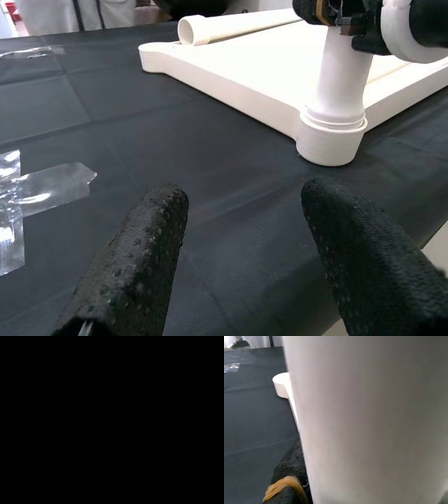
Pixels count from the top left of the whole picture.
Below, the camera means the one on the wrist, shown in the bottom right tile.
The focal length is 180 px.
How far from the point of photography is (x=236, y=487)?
8.66 inches

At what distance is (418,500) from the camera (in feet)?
0.20

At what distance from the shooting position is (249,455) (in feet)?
0.85

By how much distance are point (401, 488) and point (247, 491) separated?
8.49 inches

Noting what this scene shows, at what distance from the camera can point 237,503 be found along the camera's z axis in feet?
0.67

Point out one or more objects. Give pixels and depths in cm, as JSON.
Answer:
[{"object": "leg", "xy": [375, 412], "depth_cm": 4.2}]

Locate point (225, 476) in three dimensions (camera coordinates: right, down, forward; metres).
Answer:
(-0.143, 0.073, 0.232)

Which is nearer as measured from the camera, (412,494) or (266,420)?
(412,494)

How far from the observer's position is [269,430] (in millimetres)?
301

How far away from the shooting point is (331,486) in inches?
2.40

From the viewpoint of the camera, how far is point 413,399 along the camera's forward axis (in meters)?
0.04

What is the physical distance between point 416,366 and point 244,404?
0.38 m

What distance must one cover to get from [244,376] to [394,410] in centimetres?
50.7

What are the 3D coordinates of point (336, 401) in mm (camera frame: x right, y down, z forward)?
(0, -5, 44)

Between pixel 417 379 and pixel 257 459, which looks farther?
pixel 257 459

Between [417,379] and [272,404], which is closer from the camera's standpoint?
[417,379]

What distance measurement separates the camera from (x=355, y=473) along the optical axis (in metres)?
0.06

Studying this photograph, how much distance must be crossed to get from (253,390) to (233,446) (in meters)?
0.17
